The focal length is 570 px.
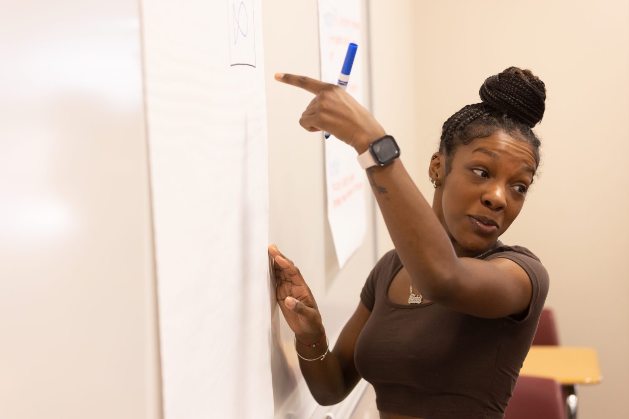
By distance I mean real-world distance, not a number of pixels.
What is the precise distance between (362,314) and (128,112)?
850 mm

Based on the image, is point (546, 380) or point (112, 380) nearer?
point (112, 380)

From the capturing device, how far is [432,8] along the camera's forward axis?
3.20 metres

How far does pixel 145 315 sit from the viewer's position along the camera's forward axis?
582 millimetres

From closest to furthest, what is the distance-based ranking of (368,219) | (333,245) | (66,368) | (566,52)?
1. (66,368)
2. (333,245)
3. (368,219)
4. (566,52)

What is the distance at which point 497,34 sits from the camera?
3078 mm

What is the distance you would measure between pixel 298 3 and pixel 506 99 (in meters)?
0.44

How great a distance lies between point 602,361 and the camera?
303 cm

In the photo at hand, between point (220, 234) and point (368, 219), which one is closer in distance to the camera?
point (220, 234)

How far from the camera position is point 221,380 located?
0.76 metres

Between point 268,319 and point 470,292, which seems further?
point 268,319

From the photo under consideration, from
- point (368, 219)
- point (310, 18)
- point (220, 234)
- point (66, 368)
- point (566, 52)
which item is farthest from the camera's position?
point (566, 52)

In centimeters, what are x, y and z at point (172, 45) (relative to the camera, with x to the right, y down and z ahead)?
(-16, -18, 63)

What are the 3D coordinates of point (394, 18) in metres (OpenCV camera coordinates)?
(0.35, -0.84, 2.51)

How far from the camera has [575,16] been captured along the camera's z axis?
295cm

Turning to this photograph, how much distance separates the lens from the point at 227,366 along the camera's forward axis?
0.78 m

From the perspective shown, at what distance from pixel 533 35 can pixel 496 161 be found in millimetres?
2384

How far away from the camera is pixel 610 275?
2998 millimetres

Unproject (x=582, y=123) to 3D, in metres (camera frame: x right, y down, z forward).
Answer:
(1.40, -0.45, 2.98)

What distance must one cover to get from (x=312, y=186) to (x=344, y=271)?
0.40 m

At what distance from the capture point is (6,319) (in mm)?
406

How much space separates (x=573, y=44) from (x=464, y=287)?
2627 mm

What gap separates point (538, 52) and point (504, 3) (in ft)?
1.06
